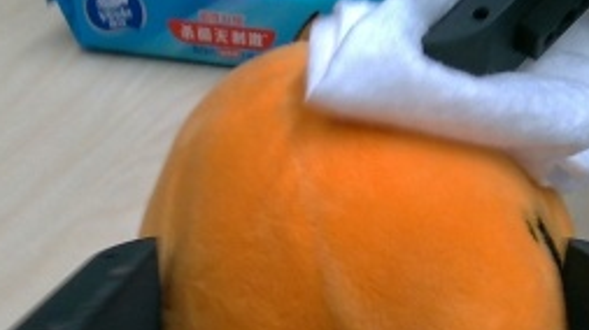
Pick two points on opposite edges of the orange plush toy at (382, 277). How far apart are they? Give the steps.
Real size ≈ 6.9 cm
Endpoints: (161, 277), (557, 277)
Size in the image = 557 - 161 = 396 px
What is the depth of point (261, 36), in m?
0.286
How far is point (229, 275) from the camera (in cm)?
8.0
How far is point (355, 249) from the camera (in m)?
0.080
